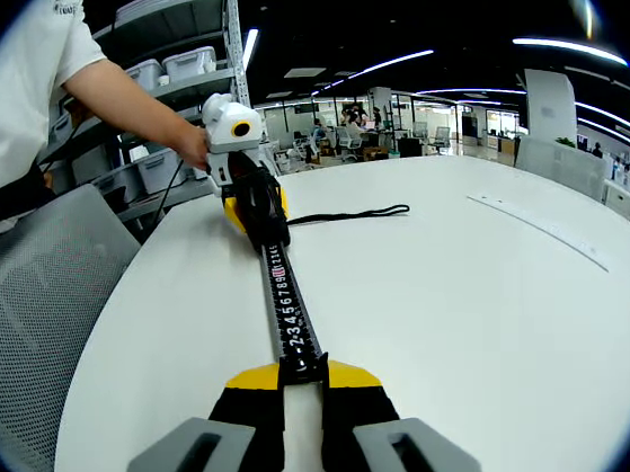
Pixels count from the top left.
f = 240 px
Can you measure the spot at 188,236 to the blade at 282,300 (mm)? Answer in JSON.
Answer: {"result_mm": 268}
Check if the blade at 282,300 is closer to camera than the spot at 149,410. Answer in JSON.
Answer: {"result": false}
How far do you reckon the spot at 216,152 is from the spot at 142,364 (mm)? Answer in JSON.
Answer: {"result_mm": 263}
